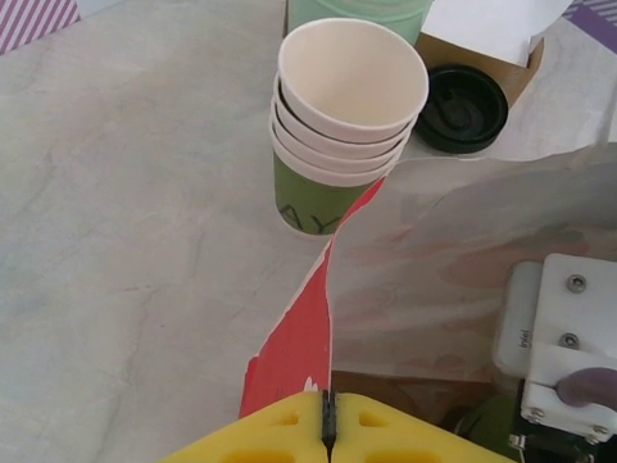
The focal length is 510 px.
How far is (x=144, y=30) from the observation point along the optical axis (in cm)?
49.3

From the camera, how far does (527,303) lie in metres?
0.170

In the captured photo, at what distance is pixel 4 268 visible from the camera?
1.190 feet

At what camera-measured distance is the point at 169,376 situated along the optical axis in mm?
344

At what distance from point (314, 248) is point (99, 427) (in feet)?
0.643

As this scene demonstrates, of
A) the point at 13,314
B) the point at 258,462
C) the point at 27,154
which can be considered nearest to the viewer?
the point at 258,462

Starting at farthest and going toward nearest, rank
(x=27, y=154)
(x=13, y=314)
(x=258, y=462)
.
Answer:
(x=27, y=154), (x=13, y=314), (x=258, y=462)

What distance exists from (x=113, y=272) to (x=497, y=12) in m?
0.459

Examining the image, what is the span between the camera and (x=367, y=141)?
28.1 centimetres

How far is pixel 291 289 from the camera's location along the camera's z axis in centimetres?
38.4

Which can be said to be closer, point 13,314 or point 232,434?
point 232,434

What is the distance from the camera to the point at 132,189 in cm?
40.8

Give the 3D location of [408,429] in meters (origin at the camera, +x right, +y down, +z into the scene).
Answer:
(0.015, 0.030, 0.076)

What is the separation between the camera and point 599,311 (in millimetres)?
154

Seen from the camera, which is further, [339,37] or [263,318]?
[263,318]

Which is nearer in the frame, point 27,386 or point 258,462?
point 258,462

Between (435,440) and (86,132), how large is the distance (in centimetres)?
42.5

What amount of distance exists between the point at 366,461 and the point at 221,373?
0.973 ft

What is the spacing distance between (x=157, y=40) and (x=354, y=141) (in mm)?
302

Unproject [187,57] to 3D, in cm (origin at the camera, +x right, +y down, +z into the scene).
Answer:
(-11.5, -16.7, 48.4)

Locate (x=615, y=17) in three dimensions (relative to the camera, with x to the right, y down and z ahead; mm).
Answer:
(402, -281, 640)

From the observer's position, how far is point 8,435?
12.35 inches
